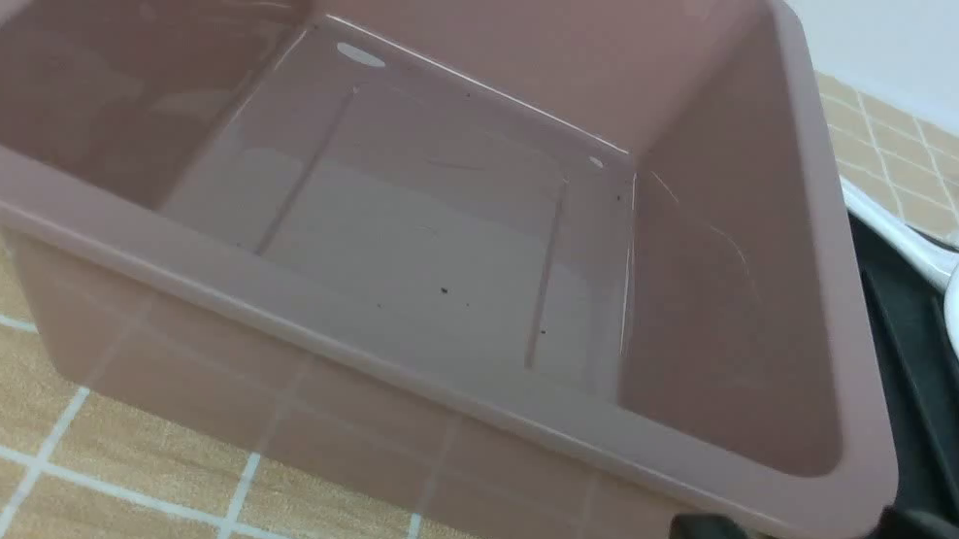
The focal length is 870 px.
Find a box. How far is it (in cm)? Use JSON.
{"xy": [424, 389], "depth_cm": 15.9}
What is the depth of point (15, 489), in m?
0.208
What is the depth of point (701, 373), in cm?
26.8
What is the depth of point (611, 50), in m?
0.387
